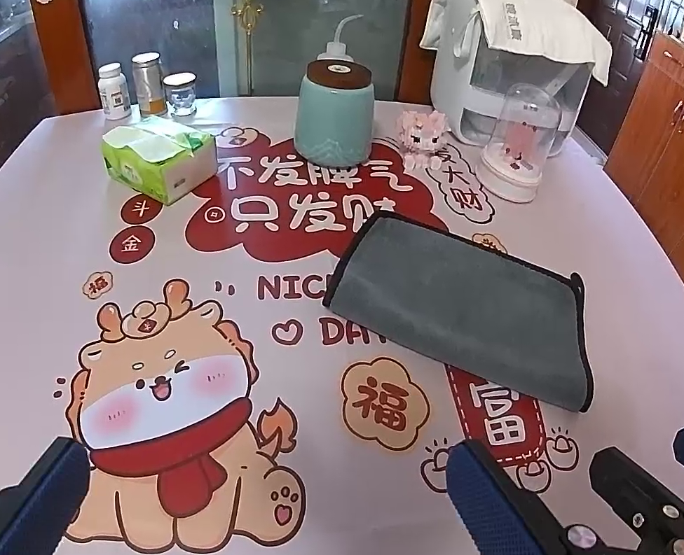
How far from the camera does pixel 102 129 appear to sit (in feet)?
2.116

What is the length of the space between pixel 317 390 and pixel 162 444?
143 mm

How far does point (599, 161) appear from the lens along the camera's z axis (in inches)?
96.99

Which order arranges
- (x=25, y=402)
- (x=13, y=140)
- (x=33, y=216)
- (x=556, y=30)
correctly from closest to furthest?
(x=25, y=402) → (x=33, y=216) → (x=556, y=30) → (x=13, y=140)

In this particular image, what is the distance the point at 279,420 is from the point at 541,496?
0.253 meters

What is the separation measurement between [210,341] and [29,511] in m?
0.335

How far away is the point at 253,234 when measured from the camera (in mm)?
496

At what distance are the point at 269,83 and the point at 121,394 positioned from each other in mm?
677

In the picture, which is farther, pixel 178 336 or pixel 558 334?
pixel 558 334

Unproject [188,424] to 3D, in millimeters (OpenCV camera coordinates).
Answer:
(-127, 124, 332)

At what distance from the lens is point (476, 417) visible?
14.77 inches

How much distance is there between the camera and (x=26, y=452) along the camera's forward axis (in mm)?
280

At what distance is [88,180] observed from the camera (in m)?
0.542

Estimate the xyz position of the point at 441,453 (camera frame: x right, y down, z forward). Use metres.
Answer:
(0.091, 0.149, 0.347)

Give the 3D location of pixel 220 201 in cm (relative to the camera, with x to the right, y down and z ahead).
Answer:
(-15.3, -10.0, 53.3)

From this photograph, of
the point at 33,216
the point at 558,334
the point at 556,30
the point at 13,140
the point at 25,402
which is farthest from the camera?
the point at 13,140

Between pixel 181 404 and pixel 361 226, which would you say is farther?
pixel 361 226

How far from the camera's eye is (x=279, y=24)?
0.701m

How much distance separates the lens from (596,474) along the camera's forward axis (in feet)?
0.444

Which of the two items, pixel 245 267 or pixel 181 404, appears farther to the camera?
pixel 245 267

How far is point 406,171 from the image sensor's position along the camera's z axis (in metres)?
0.630

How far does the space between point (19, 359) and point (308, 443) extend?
0.302 m

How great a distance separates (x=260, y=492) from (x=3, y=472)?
236 mm
